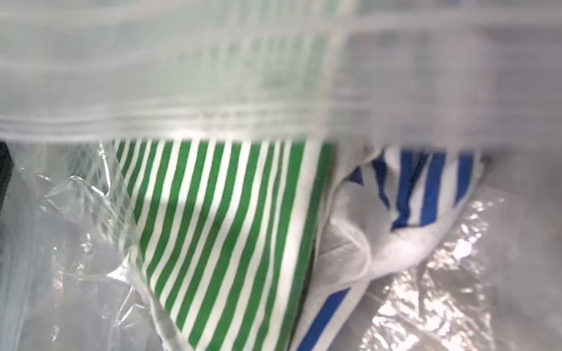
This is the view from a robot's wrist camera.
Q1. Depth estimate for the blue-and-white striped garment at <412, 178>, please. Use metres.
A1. about 0.147 m

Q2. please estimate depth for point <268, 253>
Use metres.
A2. about 0.165 m

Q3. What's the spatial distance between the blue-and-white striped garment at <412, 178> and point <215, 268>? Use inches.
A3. about 3.2 in

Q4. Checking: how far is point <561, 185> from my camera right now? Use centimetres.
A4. about 12.7 cm

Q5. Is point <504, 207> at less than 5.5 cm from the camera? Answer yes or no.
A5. no

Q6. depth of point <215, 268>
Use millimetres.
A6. about 180 mm

